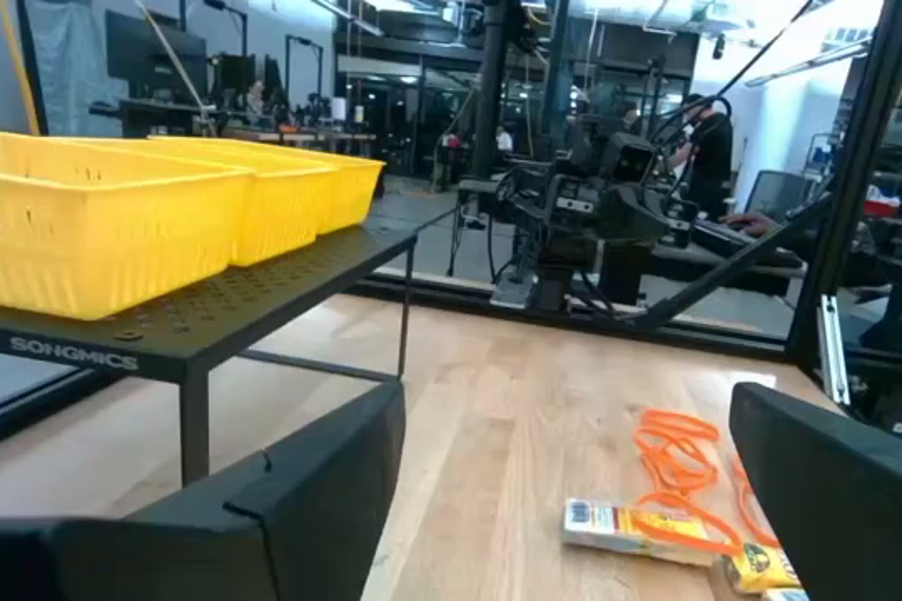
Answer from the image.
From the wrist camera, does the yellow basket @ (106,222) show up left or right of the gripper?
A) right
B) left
B

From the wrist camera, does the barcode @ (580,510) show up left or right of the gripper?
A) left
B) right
B

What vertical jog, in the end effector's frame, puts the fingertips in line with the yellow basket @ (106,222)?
Up: 0.016 meters

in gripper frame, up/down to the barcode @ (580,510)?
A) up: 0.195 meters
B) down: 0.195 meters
B

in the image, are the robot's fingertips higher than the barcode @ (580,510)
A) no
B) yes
B

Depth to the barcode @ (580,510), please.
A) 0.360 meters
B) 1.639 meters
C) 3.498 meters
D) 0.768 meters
A

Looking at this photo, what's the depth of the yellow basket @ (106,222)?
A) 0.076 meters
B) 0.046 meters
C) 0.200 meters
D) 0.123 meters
C

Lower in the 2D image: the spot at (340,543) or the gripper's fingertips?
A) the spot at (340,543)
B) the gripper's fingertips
A

